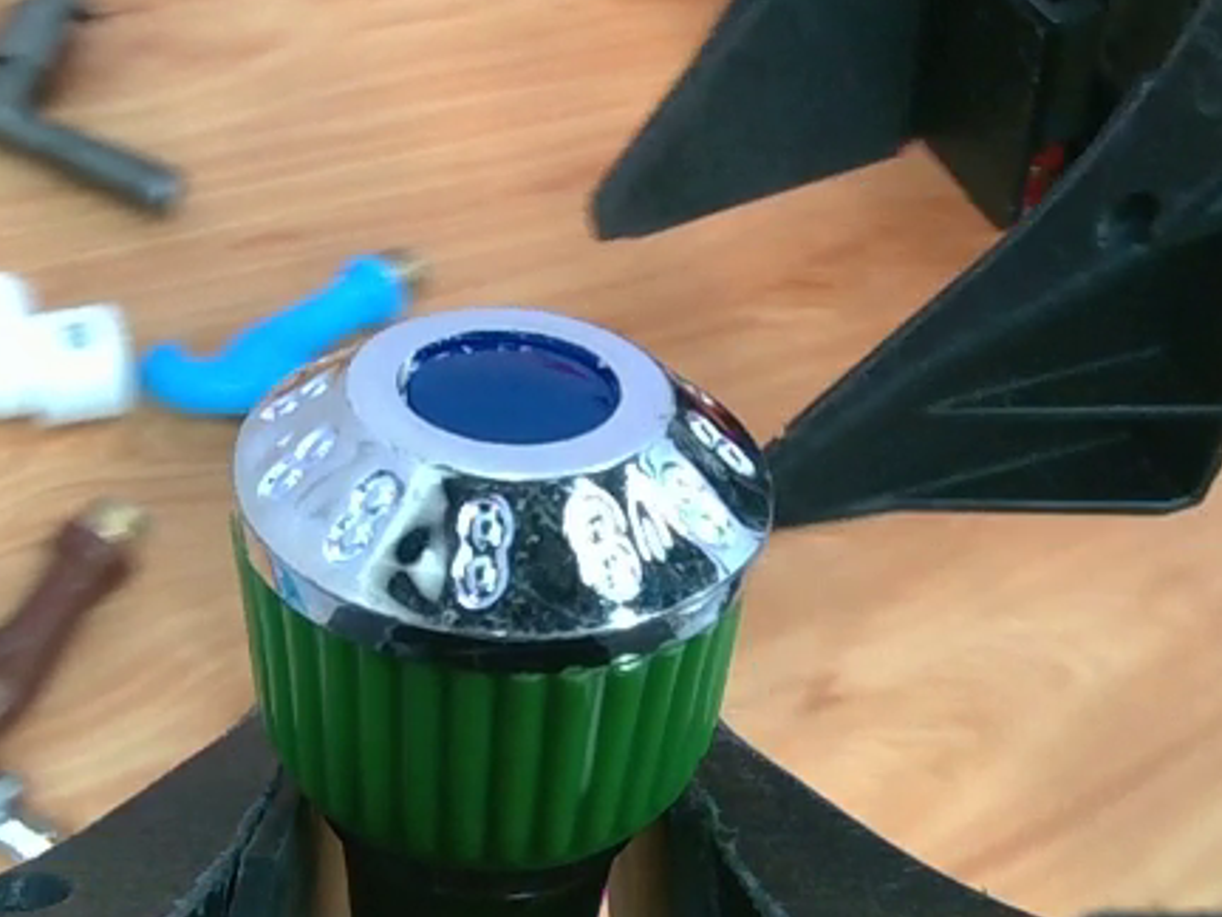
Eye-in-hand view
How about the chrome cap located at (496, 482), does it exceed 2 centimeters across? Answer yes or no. yes
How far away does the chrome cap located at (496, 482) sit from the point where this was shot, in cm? approximately 7.9 centimeters
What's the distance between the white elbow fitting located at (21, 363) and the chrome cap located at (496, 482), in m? approximately 0.343 meters
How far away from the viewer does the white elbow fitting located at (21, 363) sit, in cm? approximately 38.4 centimeters
